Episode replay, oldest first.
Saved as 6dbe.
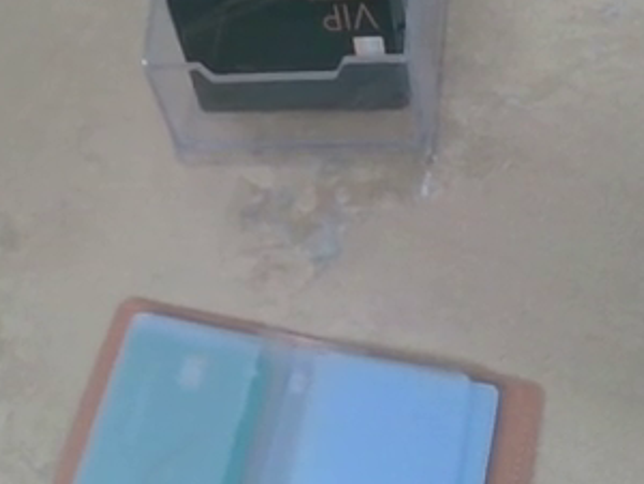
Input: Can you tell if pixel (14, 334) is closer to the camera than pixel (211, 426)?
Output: Nope.
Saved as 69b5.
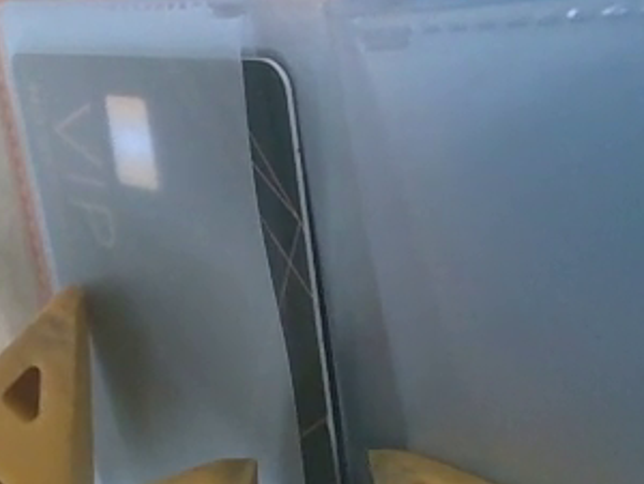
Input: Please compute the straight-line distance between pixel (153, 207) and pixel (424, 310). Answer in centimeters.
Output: ~4.0 centimetres
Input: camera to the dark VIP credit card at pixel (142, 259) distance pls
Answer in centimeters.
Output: 11.0 centimetres.
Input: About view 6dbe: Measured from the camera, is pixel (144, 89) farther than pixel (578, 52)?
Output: Yep.
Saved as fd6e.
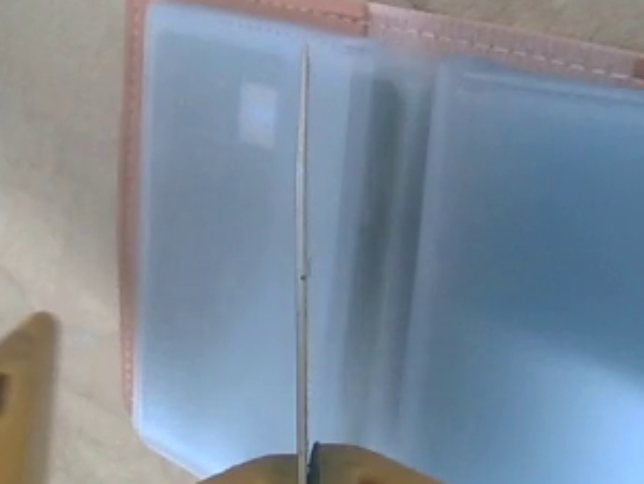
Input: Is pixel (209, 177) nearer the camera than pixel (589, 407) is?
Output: Nope.
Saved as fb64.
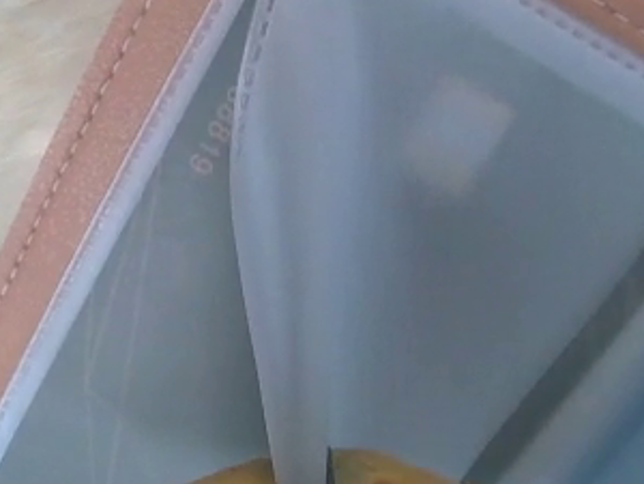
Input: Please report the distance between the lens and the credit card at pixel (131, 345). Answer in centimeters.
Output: Looks like 10.9 centimetres.
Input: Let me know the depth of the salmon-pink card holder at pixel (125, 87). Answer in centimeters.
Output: Depth: 10.5 centimetres.
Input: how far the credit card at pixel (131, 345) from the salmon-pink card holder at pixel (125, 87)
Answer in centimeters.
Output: About 3.3 centimetres apart.
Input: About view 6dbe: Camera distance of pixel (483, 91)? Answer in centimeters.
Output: Looks like 32.4 centimetres.
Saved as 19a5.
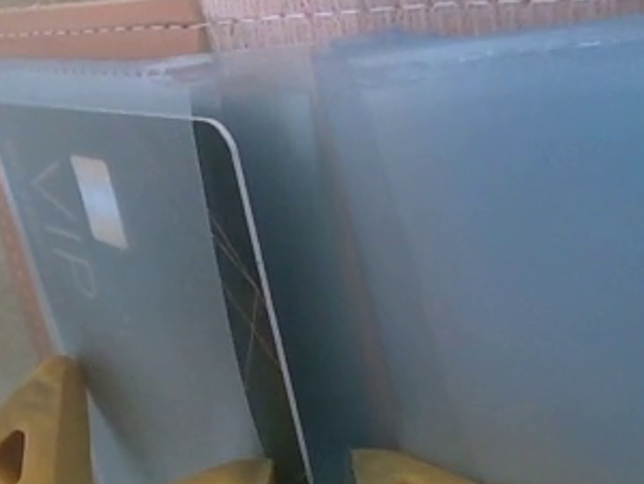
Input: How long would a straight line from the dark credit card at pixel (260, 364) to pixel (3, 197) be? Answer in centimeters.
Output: ~6.3 centimetres
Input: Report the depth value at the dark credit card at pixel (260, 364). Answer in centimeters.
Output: It's 9.0 centimetres away.
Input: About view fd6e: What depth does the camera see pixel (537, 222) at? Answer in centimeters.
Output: 11.4 centimetres.
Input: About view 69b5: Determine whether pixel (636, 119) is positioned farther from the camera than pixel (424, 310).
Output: Nope.
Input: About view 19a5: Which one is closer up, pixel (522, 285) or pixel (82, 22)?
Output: Pixel (522, 285) is in front.
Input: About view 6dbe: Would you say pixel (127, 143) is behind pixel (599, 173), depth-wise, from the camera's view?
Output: Yep.
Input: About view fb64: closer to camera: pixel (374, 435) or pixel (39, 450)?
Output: I'd say pixel (374, 435).
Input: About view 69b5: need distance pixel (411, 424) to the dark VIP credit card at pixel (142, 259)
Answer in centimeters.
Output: 4.2 centimetres
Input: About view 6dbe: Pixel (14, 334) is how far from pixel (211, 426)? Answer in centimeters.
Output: ~10.0 centimetres
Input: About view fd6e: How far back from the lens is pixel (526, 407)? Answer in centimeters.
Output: Maybe 12.3 centimetres.
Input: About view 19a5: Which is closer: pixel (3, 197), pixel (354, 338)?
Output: Going with pixel (354, 338).
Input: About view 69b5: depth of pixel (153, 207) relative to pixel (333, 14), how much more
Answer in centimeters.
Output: By about 2.8 centimetres.
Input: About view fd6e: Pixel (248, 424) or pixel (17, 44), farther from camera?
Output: Pixel (17, 44), it's more distant.
